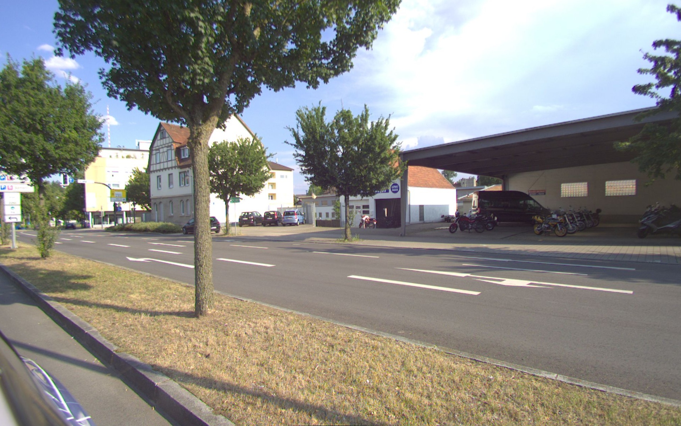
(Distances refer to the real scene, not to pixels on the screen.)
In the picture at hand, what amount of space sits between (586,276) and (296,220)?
27.6 m

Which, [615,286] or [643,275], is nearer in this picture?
[615,286]

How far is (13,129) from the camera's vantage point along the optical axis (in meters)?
9.88

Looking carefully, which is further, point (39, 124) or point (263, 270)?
point (39, 124)

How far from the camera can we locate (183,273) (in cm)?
925

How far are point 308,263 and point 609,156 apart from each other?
23825mm

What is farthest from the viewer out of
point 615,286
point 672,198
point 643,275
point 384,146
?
point 672,198

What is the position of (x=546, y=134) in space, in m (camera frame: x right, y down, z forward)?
(9.50, -3.39, 15.95)

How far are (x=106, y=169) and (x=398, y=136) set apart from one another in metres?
66.9

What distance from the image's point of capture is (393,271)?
9157mm

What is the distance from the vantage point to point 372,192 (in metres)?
19.4

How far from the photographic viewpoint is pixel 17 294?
7102 millimetres

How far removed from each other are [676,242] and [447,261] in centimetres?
971

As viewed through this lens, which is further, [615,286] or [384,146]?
[384,146]

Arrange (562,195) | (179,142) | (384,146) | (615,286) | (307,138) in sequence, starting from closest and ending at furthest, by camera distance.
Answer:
(615,286) < (384,146) < (307,138) < (562,195) < (179,142)

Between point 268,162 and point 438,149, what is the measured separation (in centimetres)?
1420

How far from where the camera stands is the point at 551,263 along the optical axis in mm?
10185

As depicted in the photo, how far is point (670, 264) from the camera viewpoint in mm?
9495

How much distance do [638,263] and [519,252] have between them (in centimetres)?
345

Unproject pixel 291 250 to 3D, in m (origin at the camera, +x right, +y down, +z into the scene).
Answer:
(-1.96, 1.66, 15.83)

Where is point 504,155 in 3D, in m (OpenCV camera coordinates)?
(9.97, -3.21, 20.79)

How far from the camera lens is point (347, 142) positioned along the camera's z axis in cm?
1794

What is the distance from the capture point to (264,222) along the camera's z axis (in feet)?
117
